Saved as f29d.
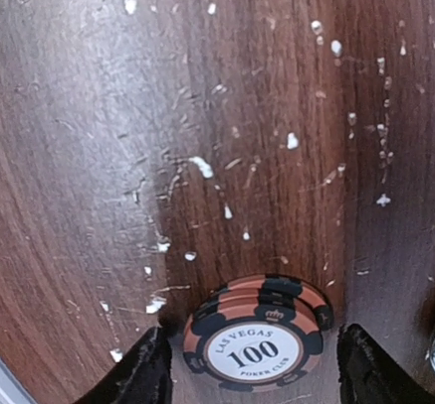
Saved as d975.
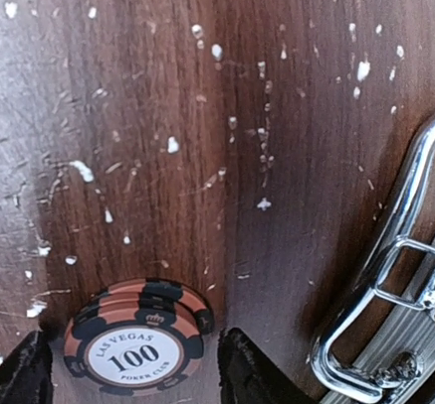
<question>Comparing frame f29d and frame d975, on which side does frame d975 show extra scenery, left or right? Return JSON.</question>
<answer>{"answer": "right"}</answer>
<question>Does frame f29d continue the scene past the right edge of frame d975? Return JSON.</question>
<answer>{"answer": "no"}</answer>
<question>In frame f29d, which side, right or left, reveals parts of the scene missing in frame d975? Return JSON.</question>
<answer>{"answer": "left"}</answer>
